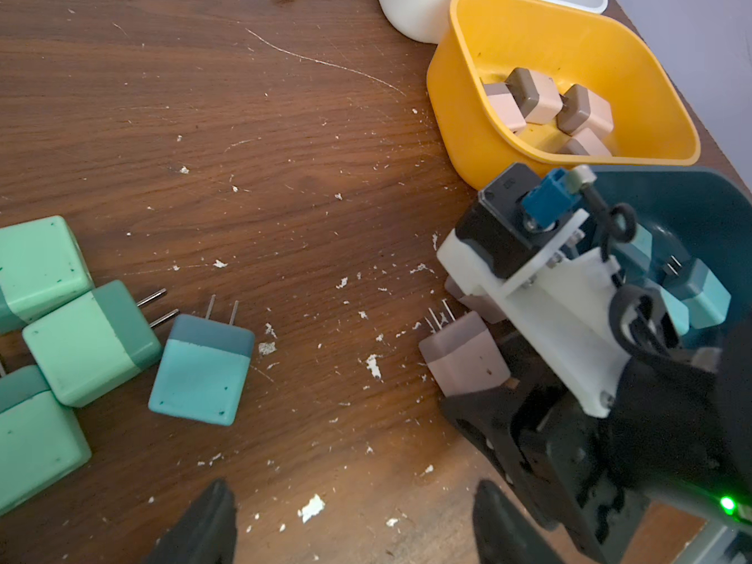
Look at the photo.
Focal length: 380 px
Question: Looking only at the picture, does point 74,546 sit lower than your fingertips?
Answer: yes

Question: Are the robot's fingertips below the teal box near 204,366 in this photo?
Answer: yes

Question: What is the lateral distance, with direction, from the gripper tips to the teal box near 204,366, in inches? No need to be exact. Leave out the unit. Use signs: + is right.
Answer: -3

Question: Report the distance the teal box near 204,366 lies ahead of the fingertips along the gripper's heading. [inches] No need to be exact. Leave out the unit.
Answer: 3

